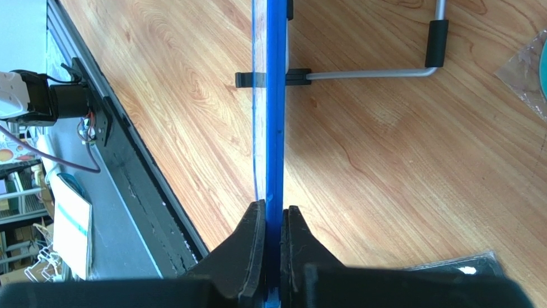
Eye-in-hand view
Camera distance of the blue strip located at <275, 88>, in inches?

It's roughly 4.3 inches from the lens.

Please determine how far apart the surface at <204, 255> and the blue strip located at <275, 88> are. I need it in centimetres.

The distance is about 41.0 centimetres.

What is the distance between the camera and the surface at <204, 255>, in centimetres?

It's about 47.6 centimetres away.

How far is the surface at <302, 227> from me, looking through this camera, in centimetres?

Its depth is about 11.3 centimetres.

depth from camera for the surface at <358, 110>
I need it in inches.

10.6 inches or so.

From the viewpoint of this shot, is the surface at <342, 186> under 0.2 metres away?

No.

